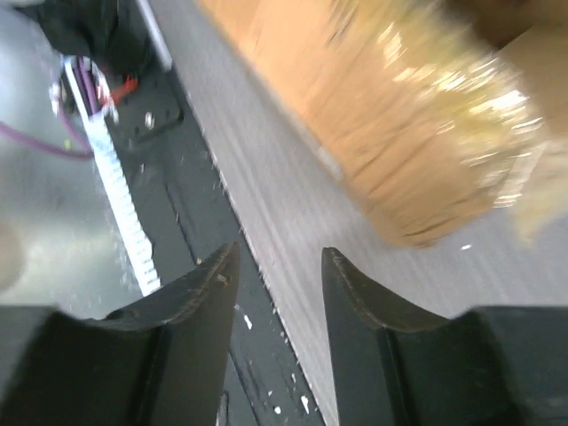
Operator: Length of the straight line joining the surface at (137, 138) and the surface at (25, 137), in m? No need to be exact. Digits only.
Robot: 0.16
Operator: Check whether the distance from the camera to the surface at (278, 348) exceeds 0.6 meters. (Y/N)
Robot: N
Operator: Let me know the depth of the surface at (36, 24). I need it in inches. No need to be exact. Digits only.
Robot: 11
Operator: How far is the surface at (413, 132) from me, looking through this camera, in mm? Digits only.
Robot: 144
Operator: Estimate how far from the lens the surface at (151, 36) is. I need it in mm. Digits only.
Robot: 403
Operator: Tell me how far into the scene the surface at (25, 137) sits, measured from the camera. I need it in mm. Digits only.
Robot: 422
